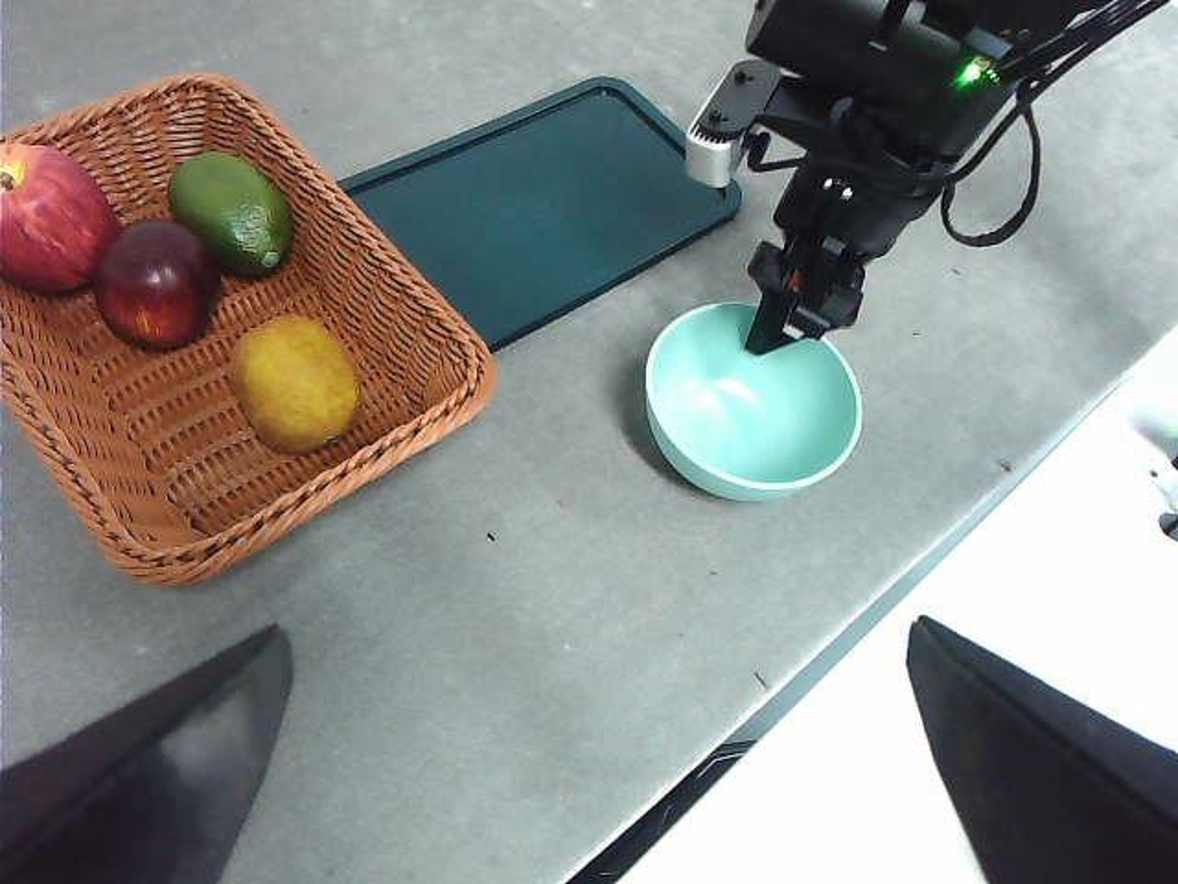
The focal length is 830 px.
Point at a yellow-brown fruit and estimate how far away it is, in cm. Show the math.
Pixel: (295, 382)
Opposite edges: (263, 323), (329, 442)
Size in pixels = √((329 - 263)² + (442 - 323)²) = 136 px
Physical size ≈ 6.8 cm
Distance = focal length × physical size / size in pixels = 830 × 6.8 / 136 = 41.5 cm
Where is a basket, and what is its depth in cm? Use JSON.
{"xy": [113, 498], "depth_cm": 37.0}
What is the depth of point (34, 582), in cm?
39.9
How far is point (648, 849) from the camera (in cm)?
38.2
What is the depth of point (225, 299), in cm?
48.7
